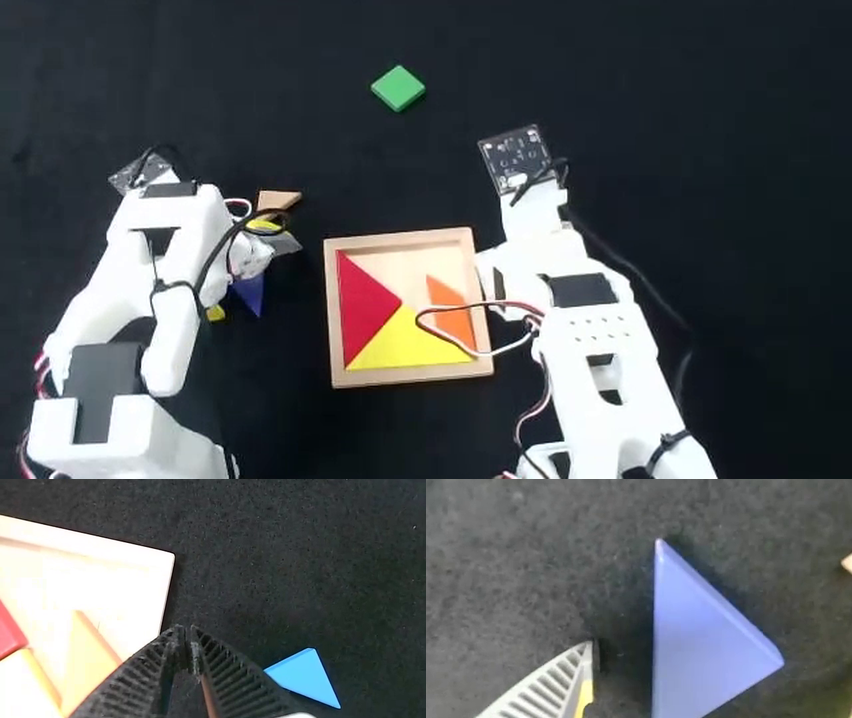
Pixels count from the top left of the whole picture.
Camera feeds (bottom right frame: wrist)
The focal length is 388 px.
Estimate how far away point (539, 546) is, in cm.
9.5
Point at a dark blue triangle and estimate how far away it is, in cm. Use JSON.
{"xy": [698, 648], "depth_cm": 10.7}
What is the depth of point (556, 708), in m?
0.097
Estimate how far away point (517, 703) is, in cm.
9.6
